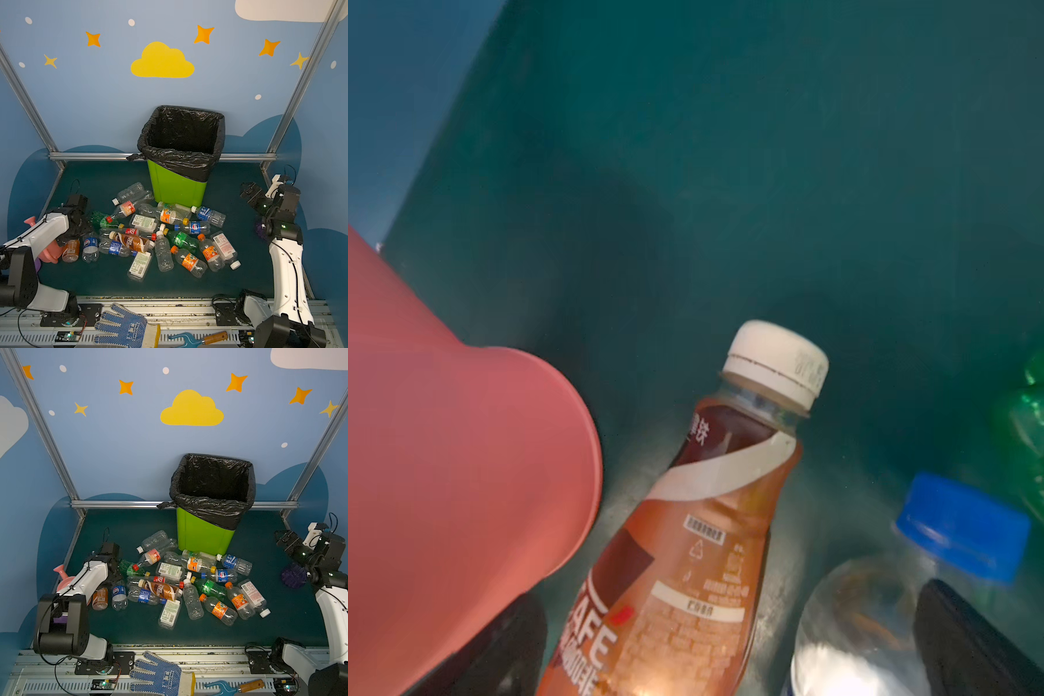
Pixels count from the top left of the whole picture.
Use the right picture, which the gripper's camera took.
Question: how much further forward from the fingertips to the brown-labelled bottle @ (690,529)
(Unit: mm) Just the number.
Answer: 13

